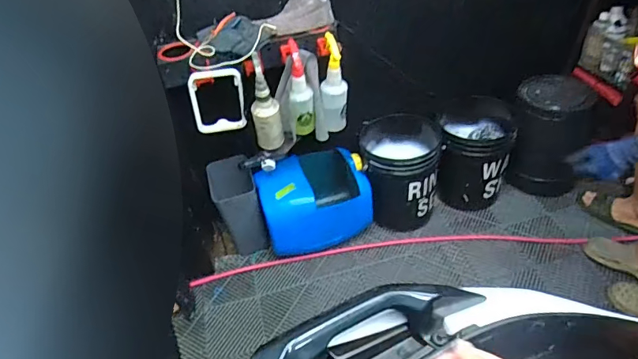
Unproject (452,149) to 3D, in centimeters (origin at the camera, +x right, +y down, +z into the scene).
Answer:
(49.5, -11.0, 165.1)

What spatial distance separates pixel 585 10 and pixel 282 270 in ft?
4.804

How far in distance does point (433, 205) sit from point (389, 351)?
3.919ft

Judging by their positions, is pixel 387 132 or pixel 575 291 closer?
pixel 575 291

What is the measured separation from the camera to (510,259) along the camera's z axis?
63.27 inches

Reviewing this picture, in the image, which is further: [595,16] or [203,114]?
[595,16]

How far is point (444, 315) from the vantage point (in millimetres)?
672

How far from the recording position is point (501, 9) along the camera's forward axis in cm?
164.0

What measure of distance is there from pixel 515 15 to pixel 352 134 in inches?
29.06

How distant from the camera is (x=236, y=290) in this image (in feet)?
5.256

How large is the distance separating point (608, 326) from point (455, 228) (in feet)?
2.977

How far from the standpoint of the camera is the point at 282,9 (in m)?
1.351

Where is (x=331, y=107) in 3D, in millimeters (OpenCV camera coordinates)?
(38, -225, 1386)

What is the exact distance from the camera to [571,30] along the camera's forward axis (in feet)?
5.435

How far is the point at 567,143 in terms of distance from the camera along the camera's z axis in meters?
1.692

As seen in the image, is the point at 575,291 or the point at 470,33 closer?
the point at 575,291

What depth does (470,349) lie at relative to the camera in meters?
0.412

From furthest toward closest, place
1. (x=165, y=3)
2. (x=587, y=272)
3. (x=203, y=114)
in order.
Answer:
(x=587, y=272) → (x=203, y=114) → (x=165, y=3)

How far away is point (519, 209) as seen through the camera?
1.742m

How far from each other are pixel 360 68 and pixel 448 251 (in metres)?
0.746

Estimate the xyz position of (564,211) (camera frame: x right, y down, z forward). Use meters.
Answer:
(0.959, 0.125, 1.739)

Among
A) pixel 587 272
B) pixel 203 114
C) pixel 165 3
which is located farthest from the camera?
pixel 587 272

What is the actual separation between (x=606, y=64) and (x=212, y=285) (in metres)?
1.637
